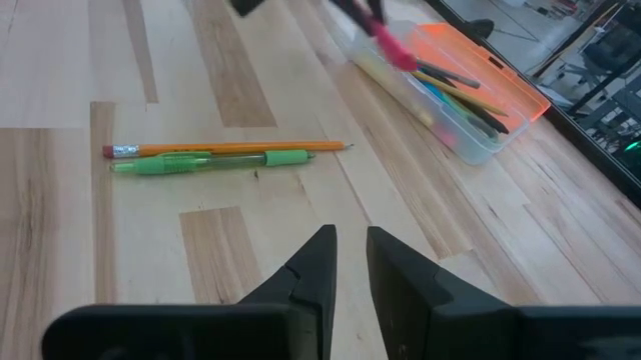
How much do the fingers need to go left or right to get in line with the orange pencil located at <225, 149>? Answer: 8.0 cm to the left, more or less.
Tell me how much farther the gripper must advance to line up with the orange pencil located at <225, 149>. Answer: 13.3 cm along the approach axis.
